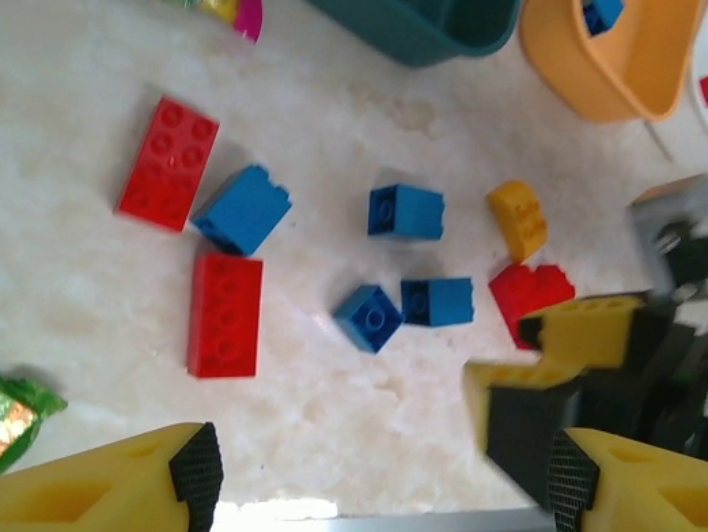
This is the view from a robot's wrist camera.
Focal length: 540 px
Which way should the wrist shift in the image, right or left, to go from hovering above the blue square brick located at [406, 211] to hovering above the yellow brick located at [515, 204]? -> right
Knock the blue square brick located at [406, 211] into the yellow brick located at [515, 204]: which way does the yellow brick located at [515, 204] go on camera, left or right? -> right
